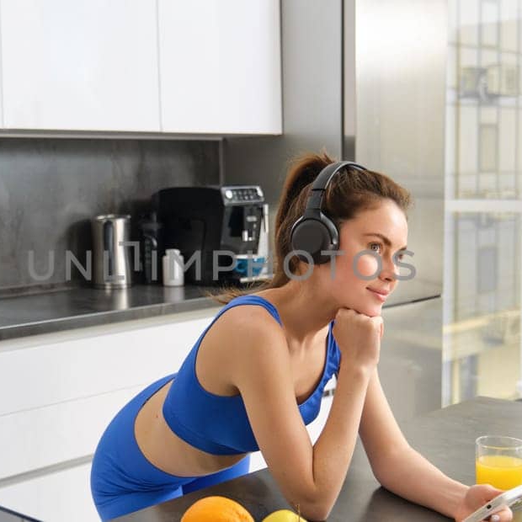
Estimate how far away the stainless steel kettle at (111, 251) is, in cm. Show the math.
Opposite edges: (111, 214), (112, 289)
Real span: about 25.0 cm
Apparent span = sqrt((112 - 111)^2 + (289 - 214)^2) = 75 px
Focal length: about 950 px
Depth = focal length * real span / apparent span = 950 * 25.0 / 75 = 316.7 cm
